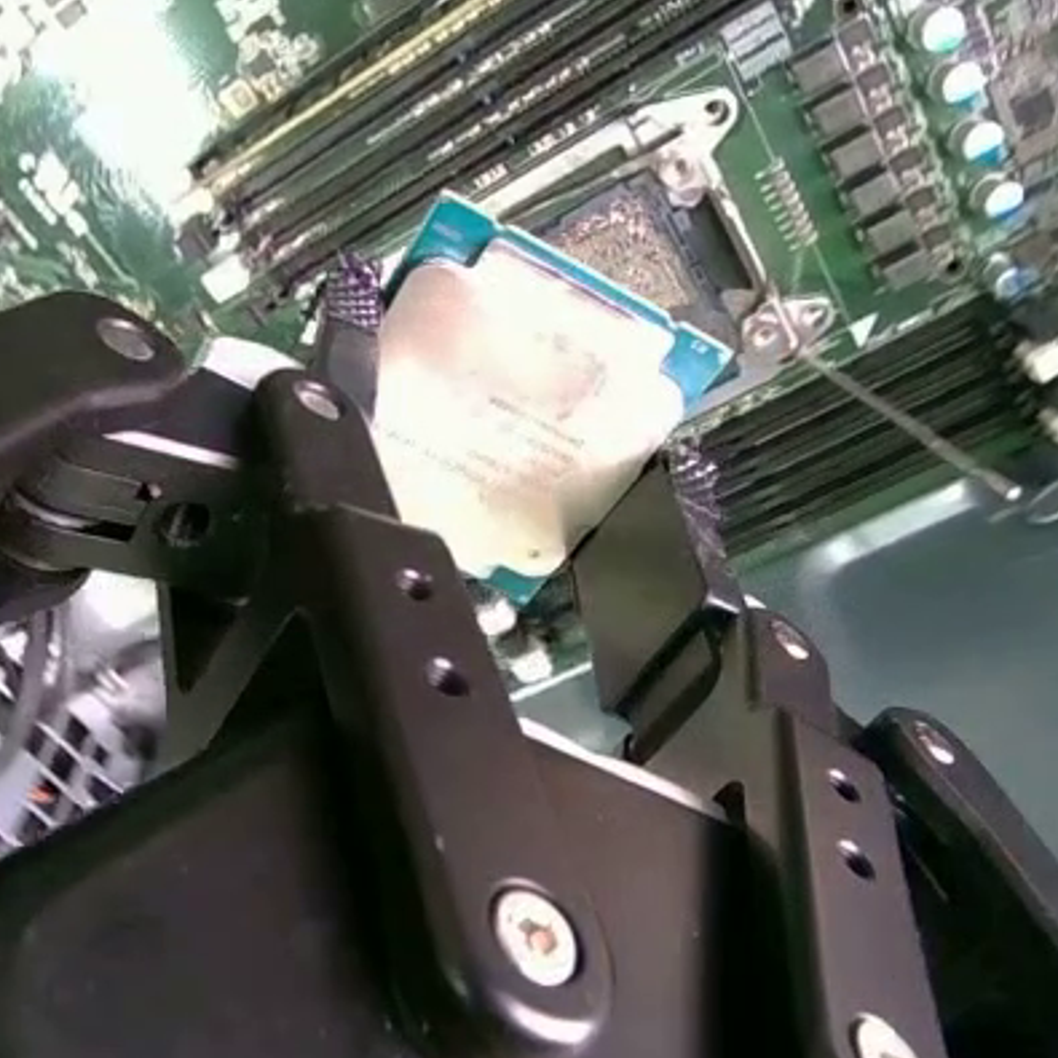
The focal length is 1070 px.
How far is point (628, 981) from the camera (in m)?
0.070
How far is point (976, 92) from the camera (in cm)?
21.8
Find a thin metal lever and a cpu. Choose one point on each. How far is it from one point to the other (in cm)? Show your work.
Thin metal lever: pixel (938, 443), depth ~ 26.4 cm
Cpu: pixel (531, 397), depth ~ 14.4 cm
Offset across the image ~ 11.5 cm
Depth offset = 26.4 - 14.4 = 12.0 cm
Distance = sqrt(offset across the image**2 + depth offset**2) = sqrt(11.5**2 + 12.0**2) = 16.6 cm
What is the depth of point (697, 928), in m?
0.078
